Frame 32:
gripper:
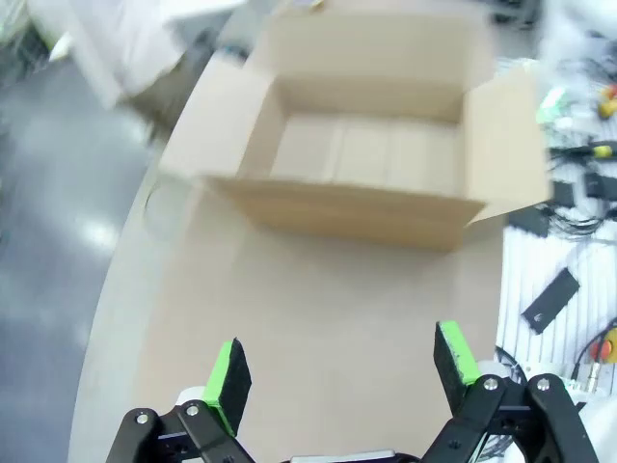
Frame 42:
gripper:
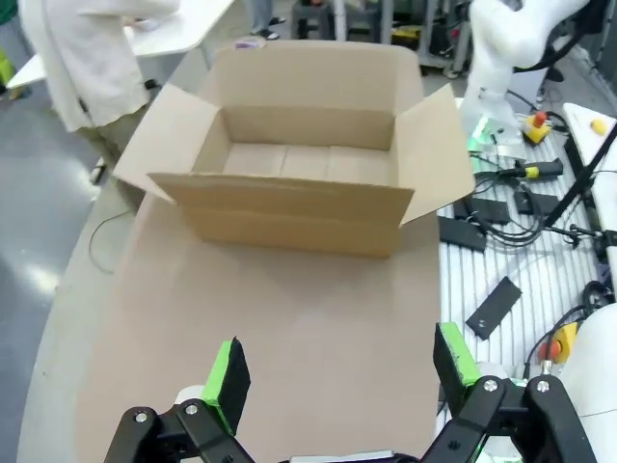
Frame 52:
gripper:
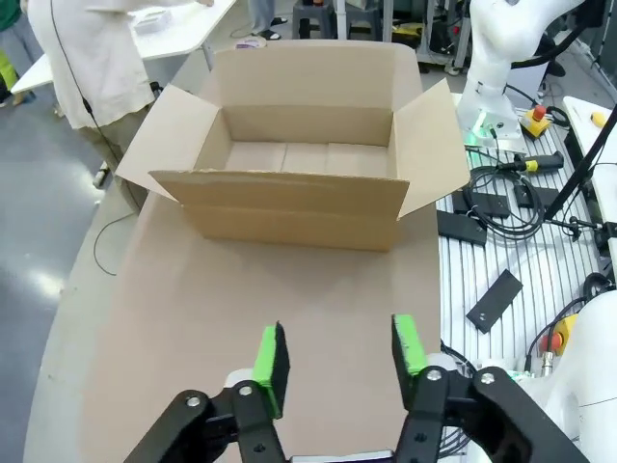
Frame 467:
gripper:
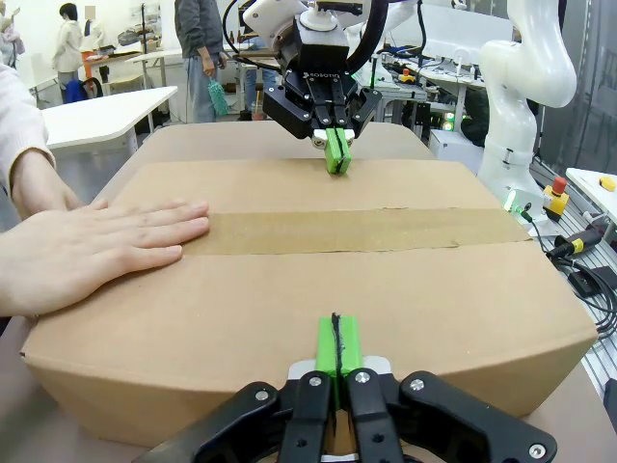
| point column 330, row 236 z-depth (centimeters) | 23.9 |
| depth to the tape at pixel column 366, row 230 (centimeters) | 24.7 |
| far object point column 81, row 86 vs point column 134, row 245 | point column 81, row 86 |
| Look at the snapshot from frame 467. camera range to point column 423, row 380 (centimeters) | 9.8 |
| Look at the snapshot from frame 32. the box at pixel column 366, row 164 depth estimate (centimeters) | 62.2 |
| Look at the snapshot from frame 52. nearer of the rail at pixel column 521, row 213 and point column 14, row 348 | rail at pixel column 521, row 213 |
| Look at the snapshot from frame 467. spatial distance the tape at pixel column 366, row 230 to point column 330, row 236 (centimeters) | 2.8 |
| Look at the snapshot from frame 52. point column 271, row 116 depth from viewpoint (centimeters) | 68.8 |
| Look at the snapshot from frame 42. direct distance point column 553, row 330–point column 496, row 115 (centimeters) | 58.1 |
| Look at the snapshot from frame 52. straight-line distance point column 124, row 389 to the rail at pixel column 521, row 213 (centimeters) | 95.8 |
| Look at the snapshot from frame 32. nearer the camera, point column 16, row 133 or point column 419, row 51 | point column 419, row 51 |
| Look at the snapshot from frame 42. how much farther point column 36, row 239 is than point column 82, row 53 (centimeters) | 95.8 |
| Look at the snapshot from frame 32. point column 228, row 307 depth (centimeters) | 58.0 |
